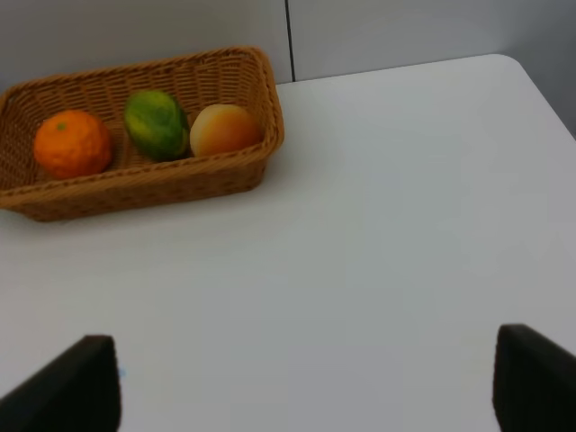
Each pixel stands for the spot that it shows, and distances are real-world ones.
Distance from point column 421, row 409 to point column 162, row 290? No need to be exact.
Around 240 millimetres
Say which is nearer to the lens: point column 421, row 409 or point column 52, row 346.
Point column 421, row 409
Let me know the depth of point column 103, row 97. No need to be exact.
Around 627 millimetres
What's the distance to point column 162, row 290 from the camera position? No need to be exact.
Around 485 millimetres
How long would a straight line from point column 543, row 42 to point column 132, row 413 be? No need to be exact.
Around 627 millimetres
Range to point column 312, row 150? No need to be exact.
Around 597 millimetres
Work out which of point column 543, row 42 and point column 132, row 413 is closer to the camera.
Point column 132, row 413
